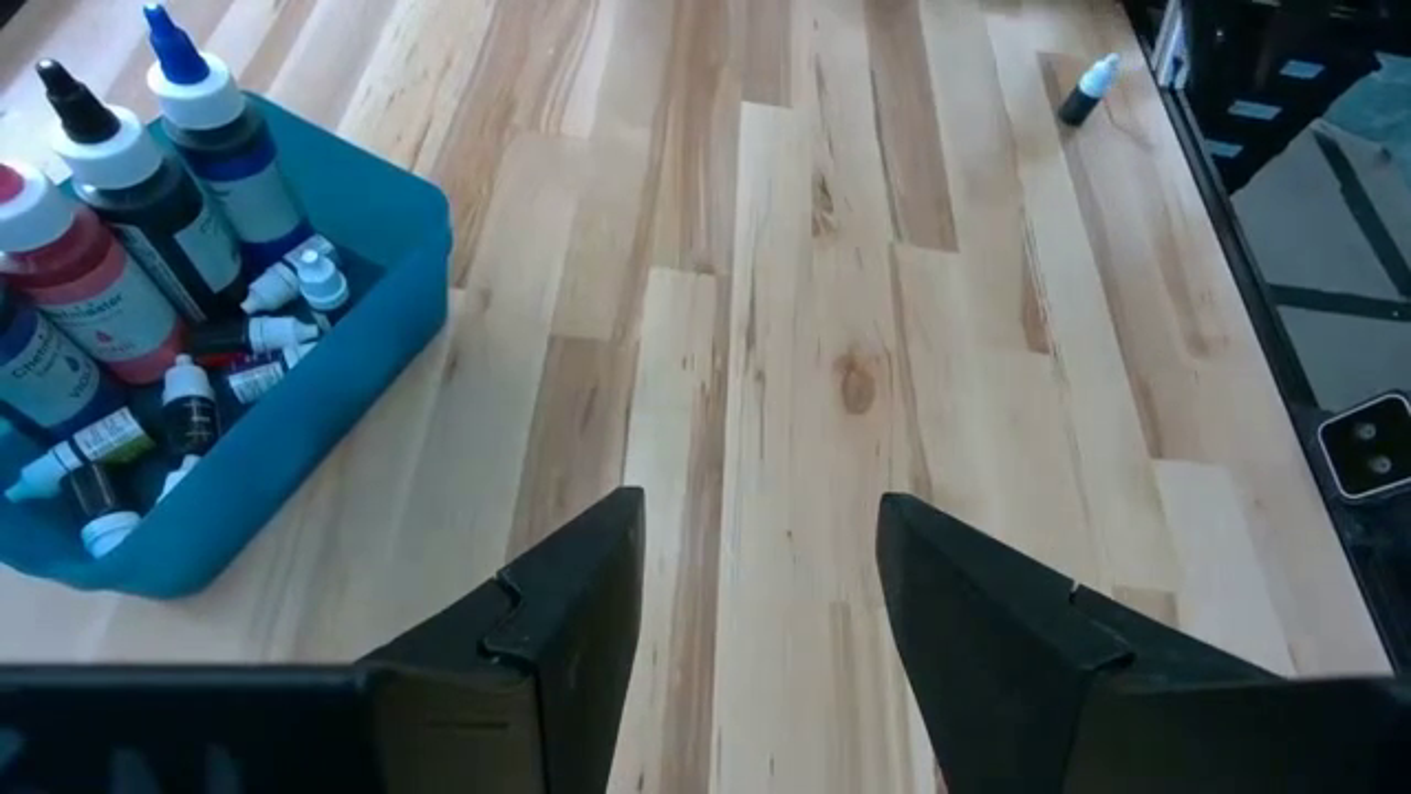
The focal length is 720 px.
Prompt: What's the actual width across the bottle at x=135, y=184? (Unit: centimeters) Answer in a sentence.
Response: The real width of the bottle at x=135, y=184 is roughly 3.3 cm.

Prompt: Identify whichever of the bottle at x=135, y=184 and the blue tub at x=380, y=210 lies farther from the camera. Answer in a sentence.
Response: Comparing how far the bottle at x=135, y=184 and the blue tub at x=380, y=210 are from the camera, the farther is the blue tub.

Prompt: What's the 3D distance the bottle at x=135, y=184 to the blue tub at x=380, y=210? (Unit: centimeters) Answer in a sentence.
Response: In the real scene, the bottle at x=135, y=184 and the blue tub at x=380, y=210 are separated by 8.7 cm, point to point.

